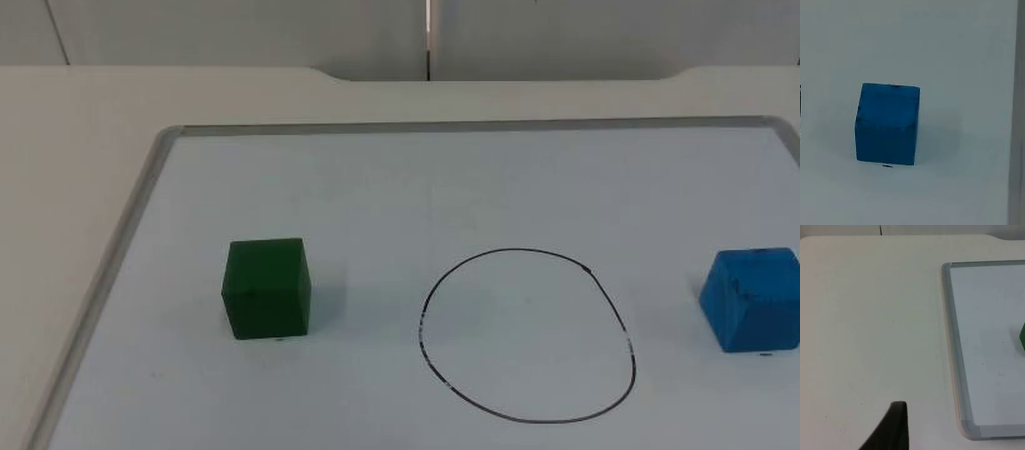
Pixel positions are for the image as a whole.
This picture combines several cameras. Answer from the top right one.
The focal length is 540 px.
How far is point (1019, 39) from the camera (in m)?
0.573
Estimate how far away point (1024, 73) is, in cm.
54.0
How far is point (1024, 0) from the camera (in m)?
0.615
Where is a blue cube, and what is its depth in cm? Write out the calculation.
Pixel: (887, 122)
Endpoints: (883, 162), (889, 84)
Size in the image = √((889 - 883)² + (162 - 84)²) = 78 px
Physical size ≈ 6.7 cm
Depth = focal length × physical size / size in the image = 540 × 6.7 / 78 = 46.4 cm
